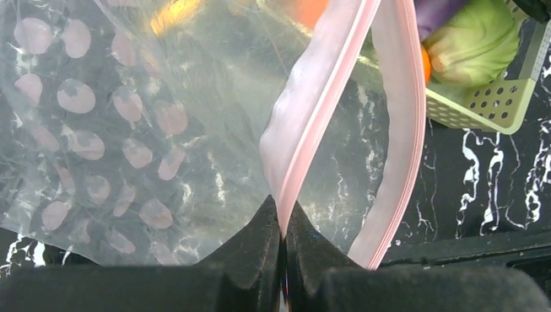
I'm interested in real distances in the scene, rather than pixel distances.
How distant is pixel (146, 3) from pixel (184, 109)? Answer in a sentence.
Going straight from pixel (184, 109) to pixel (146, 3) covers 0.103 meters.
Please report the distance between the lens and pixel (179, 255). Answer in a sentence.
The depth of pixel (179, 255) is 0.364 meters.
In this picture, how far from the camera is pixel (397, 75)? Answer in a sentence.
The scene depth at pixel (397, 75) is 0.139 meters.
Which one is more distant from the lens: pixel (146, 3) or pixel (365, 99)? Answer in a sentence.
Checking pixel (146, 3) against pixel (365, 99), the farther from the camera turns out to be pixel (365, 99).
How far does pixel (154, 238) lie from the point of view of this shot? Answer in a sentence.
As far as I can tell, pixel (154, 238) is 0.357 meters from the camera.
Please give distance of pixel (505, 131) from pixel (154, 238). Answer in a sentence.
distance from pixel (505, 131) to pixel (154, 238) is roughly 0.361 meters
